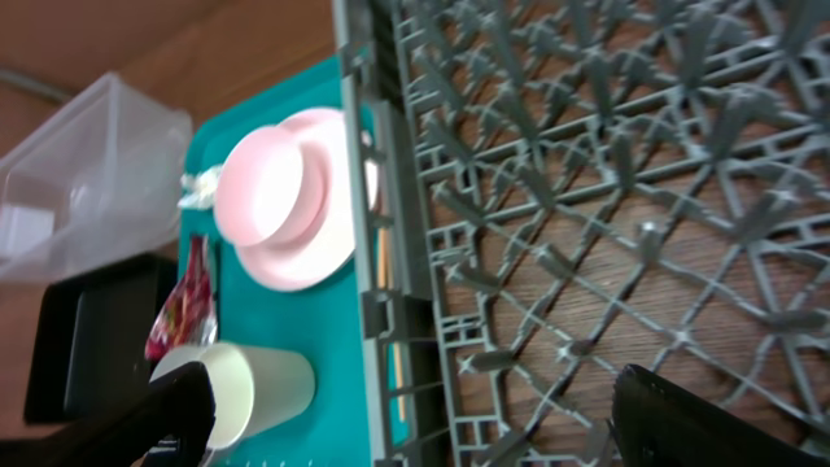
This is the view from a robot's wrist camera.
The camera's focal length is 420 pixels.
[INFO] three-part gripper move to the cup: 11.7 cm left, 16.2 cm down, 16.0 cm forward
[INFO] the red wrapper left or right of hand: left
